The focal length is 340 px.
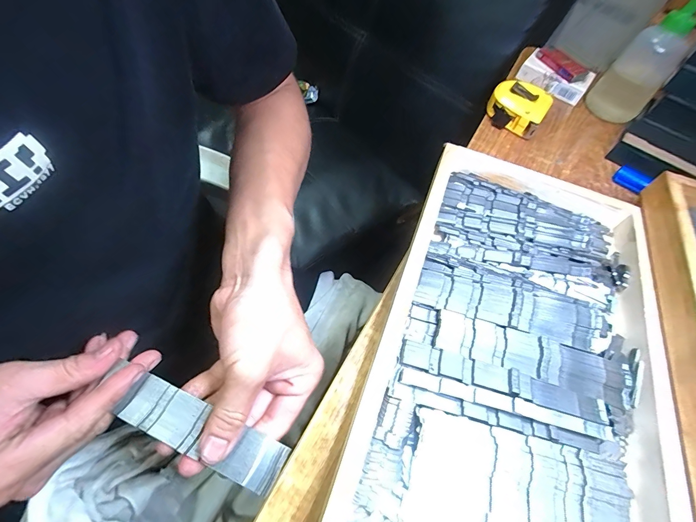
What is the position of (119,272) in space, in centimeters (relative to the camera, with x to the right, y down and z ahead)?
(-18.7, 0.9, 27.6)

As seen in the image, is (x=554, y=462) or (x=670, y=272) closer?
(x=554, y=462)

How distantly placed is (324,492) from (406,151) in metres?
0.96

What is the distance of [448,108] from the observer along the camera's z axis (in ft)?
2.57

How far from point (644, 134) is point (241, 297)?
525mm

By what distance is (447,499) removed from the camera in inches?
7.81

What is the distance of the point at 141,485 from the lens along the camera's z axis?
0.30 m

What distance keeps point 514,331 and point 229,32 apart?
0.31 metres

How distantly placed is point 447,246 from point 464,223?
0.04 m

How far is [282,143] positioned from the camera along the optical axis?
320mm

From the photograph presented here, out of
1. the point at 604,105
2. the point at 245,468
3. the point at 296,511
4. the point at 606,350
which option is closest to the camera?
the point at 296,511

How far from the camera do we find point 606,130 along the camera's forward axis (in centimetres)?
44.2

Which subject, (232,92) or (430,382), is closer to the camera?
(430,382)

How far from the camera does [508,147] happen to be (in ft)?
1.32

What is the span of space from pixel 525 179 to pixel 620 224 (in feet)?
0.33

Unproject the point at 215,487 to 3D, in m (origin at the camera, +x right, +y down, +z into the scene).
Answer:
(-0.138, 0.235, 0.351)

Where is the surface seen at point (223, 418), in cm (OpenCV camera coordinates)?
(-8.0, 10.1, 21.6)

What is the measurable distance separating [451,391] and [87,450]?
1.006ft

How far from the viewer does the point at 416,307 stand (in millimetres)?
260

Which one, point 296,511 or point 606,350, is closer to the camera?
point 296,511

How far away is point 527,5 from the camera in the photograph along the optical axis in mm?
633

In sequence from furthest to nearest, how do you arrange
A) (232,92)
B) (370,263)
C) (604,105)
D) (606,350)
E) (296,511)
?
(370,263), (604,105), (232,92), (606,350), (296,511)

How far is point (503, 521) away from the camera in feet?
0.64
